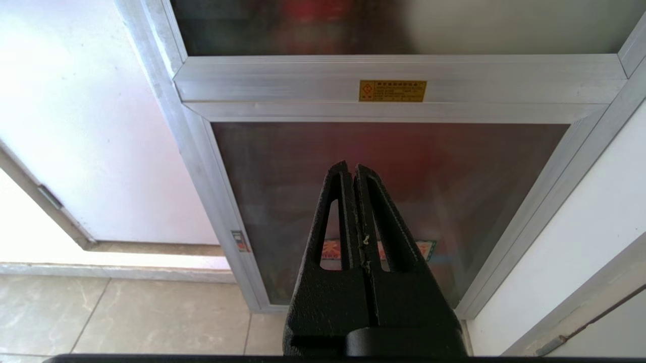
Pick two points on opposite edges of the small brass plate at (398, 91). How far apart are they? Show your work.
True size ≈ 8.8 cm
Edge pixels: (359, 91), (425, 91)
Size in pixels = 425 - 359 = 66 px
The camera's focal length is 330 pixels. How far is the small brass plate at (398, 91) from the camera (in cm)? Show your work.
Depth = focal length * true size / size in pixels = 330 * 8.8 / 66 = 44.0 cm
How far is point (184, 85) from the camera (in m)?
0.451
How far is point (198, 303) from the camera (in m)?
1.199
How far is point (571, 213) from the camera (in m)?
0.551
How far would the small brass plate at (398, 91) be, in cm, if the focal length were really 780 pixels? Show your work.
Depth = focal length * true size / size in pixels = 780 * 8.8 / 66 = 104.0 cm
